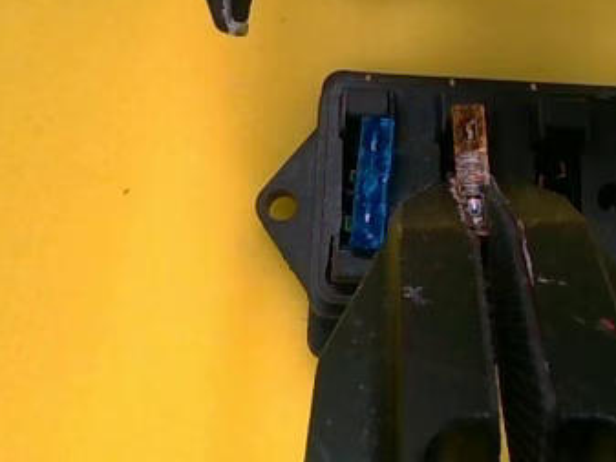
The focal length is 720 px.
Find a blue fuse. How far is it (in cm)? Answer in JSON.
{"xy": [368, 181], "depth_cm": 11.8}
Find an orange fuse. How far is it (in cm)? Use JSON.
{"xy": [468, 159], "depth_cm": 10.4}
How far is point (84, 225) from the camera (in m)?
0.130
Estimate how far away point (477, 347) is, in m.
0.064
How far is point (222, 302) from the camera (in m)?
0.128
